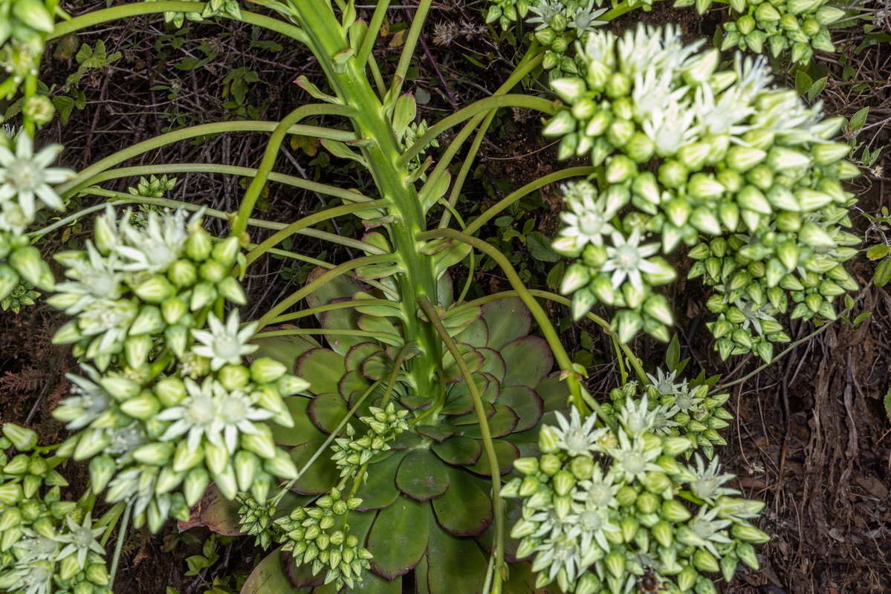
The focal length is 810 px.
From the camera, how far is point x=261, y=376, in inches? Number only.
8.1
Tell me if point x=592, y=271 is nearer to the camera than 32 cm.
Yes
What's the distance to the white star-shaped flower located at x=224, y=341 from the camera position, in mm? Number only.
206
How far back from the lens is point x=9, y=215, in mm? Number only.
205
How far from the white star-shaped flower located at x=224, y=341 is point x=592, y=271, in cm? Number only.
9.8
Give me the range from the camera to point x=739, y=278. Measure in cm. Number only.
24.8
